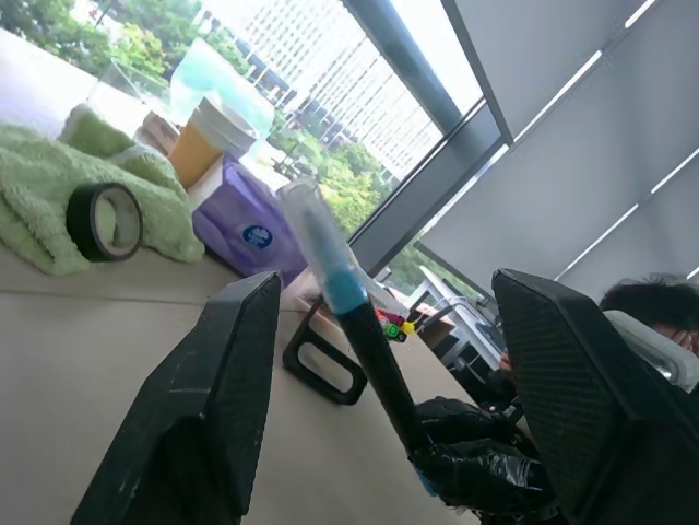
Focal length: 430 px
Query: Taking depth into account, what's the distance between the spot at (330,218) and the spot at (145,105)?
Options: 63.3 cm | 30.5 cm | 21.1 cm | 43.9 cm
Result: 43.9 cm
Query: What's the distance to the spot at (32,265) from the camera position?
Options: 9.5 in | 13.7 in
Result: 9.5 in
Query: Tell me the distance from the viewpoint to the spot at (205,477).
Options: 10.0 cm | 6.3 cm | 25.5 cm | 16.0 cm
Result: 6.3 cm
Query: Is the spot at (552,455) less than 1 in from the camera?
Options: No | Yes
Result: No
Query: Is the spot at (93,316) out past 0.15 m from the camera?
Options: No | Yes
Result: Yes
